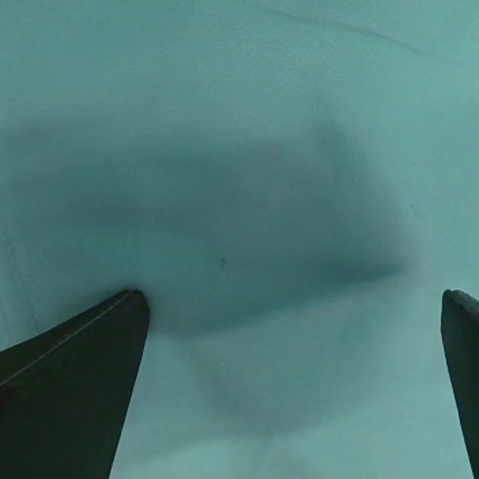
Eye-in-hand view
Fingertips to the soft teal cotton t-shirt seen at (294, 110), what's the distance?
5.2 cm
